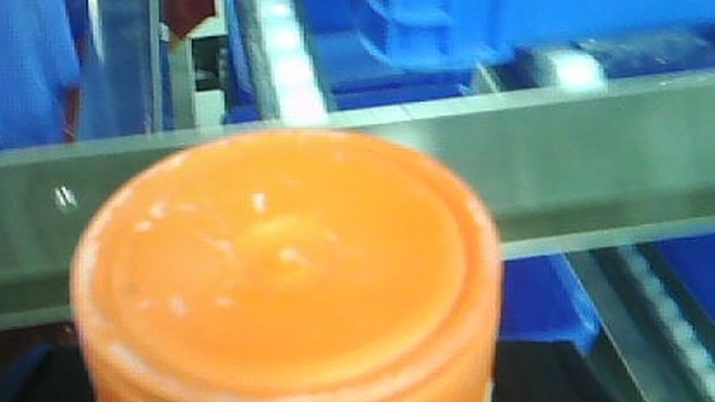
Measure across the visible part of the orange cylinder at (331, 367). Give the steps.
True size ≈ 4.1 cm
Endpoints: (87, 367), (493, 367)
Size in the image = 493 - 87 = 406 px
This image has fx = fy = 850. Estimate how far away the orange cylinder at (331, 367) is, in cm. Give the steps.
Distance = focal length · true size / size in the image = 850 · 4.1 / 406 = 8.6 cm
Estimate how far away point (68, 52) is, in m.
0.40
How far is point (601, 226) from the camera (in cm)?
42.8
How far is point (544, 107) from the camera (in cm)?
39.4
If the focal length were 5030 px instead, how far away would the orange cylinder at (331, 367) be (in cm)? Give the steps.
Distance = focal length · true size / size in the image = 5030 · 4.1 / 406 = 50.8 cm
